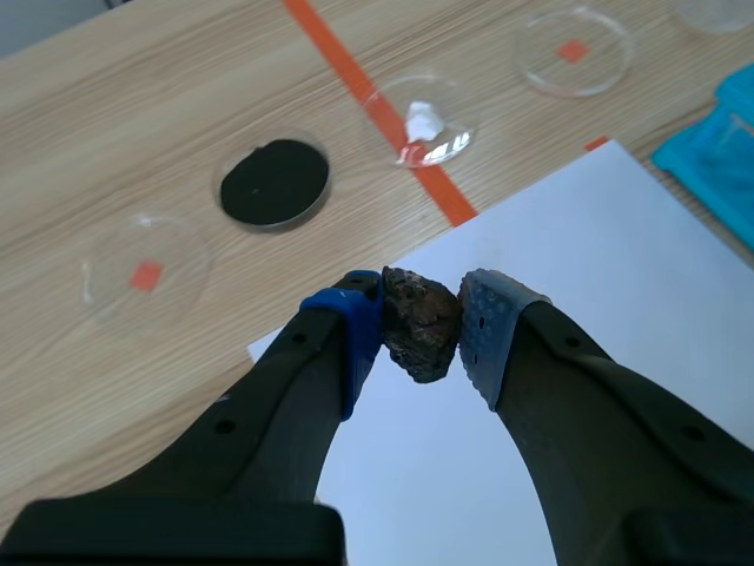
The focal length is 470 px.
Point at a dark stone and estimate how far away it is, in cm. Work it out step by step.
Pixel: (418, 333)
Opposite edges: (421, 276), (424, 384)
Size in pixels = √((424 - 421)² + (384 - 276)²) = 108 px
Physical size ≈ 3.2 cm
Depth = focal length · physical size / size in pixels = 470 · 3.2 / 108 = 13.9 cm
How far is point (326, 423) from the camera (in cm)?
10.9
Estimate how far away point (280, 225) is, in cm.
32.6
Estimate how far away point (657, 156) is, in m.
0.315
